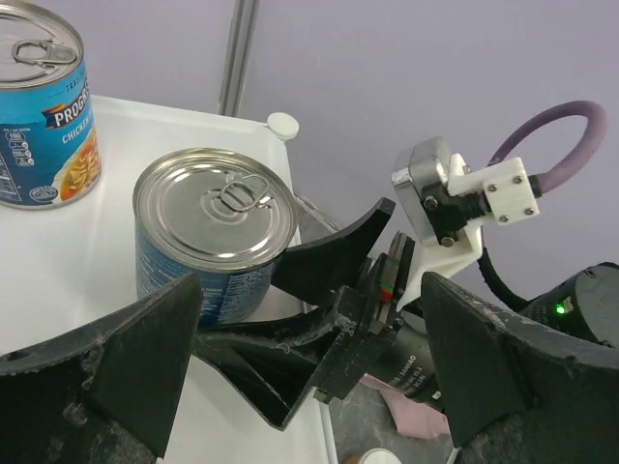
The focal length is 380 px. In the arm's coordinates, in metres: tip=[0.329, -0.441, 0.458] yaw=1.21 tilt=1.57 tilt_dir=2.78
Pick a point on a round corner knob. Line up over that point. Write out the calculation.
Round corner knob: at (282, 125)
Going straight down, the gripper lands at: (277, 335)
Offset right in the picture ≈ 0.005 m
Offset up in the picture ≈ 0.268 m
Picture right, in the arm's axes = (cos(yaw), sin(yaw)) = (cos(1.21), sin(1.21)) = (0.353, 0.936)
Picture up, in the arm's axes = (-sin(yaw), cos(yaw)) = (-0.936, 0.353)
Move = offset right * picture right + offset up * picture up = 0.005 * (0.353, 0.936) + 0.268 * (-0.936, 0.353) = (-0.249, 0.099) m
Goal = tip + move = (0.329, -0.441) + (-0.249, 0.099) = (0.080, -0.342) m
Distance to move = sqrt((-0.249)^2 + 0.099^2) = 0.268 m
Already lined up (within 0.02 m)? 0.268 >= 0.02, so no
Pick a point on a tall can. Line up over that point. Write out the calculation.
Tall can: at (216, 213)
Going straight down, the gripper lands at: (277, 335)
Offset right in the picture ≈ -0.041 m
Offset up in the picture ≈ 0.052 m
Picture right, in the arm's axes = (cos(yaw), sin(yaw)) = (cos(1.21), sin(1.21)) = (0.353, 0.936)
Picture up, in the arm's axes = (-sin(yaw), cos(yaw)) = (-0.936, 0.353)
Move = offset right * picture right + offset up * picture up = -0.041 * (0.353, 0.936) + 0.052 * (-0.936, 0.353) = (-0.063, -0.020) m
Goal = tip + move = (0.329, -0.441) + (-0.063, -0.020) = (0.266, -0.461) m
Distance to move = sqrt((-0.063)^2 + (-0.020)^2) = 0.066 m
Already lined up (within 0.02 m)? 0.066 >= 0.02, so no
